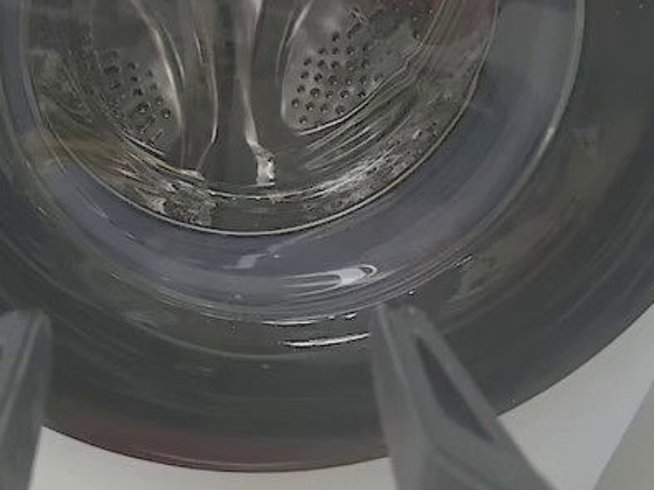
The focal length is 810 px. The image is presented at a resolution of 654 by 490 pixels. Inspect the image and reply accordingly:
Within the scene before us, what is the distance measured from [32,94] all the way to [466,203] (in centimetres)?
26.3

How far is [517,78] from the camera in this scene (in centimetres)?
46.5

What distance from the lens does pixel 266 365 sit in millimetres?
483

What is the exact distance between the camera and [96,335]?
45.3cm

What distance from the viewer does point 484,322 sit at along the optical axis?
0.49m

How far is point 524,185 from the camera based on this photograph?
480mm

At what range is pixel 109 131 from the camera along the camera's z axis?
460 mm

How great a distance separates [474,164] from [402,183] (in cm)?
4.7

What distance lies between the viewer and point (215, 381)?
47.7 centimetres

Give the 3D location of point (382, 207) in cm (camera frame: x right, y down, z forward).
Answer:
(3.4, -2.4, 52.7)

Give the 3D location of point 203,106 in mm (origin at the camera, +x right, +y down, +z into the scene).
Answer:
(-73, -81, 472)

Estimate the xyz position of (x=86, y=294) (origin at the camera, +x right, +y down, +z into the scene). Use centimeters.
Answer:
(-13.7, 2.8, 44.8)

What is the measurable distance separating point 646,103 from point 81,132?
0.30 meters

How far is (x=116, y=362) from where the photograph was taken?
0.46 meters

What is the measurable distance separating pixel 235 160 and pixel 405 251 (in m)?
0.12

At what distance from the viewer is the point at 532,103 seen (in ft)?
1.54
